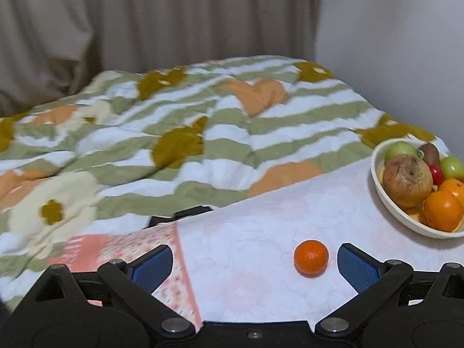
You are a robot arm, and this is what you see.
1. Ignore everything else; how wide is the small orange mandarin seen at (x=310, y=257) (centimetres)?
~3.8 centimetres.
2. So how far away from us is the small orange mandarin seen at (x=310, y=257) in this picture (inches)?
~10.5 inches.
